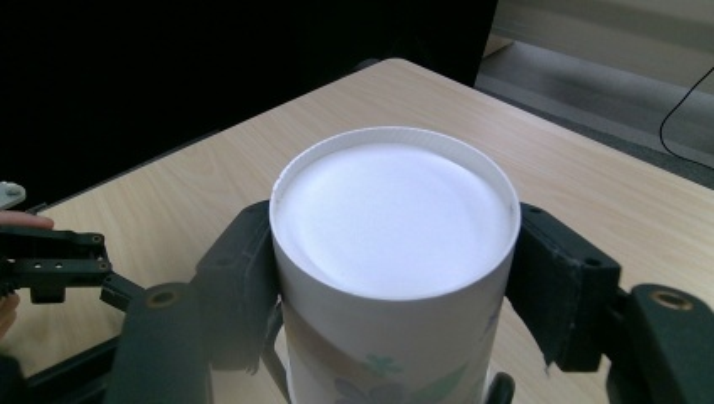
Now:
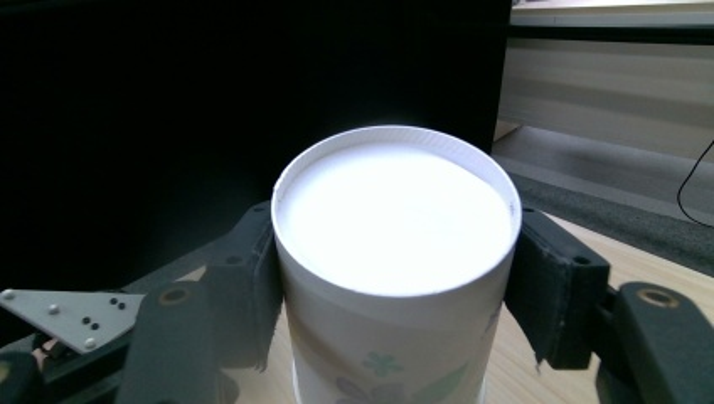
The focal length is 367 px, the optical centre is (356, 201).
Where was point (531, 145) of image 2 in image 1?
[519, 66]
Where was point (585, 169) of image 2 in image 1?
[571, 94]
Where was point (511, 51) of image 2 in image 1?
out of view
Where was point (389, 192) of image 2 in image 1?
moved
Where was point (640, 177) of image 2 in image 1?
[626, 105]
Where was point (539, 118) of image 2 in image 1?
[534, 33]
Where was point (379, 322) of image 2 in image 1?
moved
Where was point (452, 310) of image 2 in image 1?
on the gripper
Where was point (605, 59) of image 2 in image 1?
out of view
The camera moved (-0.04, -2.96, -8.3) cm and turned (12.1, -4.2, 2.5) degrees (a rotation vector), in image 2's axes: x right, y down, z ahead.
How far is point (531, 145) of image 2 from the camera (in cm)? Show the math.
Match in image 1: (519, 66)
Lens distortion: small
Corrected for the turn = (519, 66) rotated by (-12.1, 4.2, -2.5) degrees = (538, 138)
Disparity in x = 538 - 531 = 7 px, too small to triangulate
Depth by eye ~ 206.9 cm
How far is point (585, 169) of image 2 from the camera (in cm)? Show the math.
Match in image 1: (571, 94)
Lens distortion: small
Corrected for the turn = (571, 94) rotated by (-12.1, 4.2, -2.5) degrees = (596, 162)
Disparity in x = 596 - 585 = 11 px
Pixels from centre = 596 - 356 = 240 px
Depth = (focal length * move right - pixels from centre * move ahead) / disparity = (367 * (-0.04) - 240 * (-8.3)) / 11 = (-14.68 - (-1992)) / 11 = 1977.32 / 11 = 179.8 cm
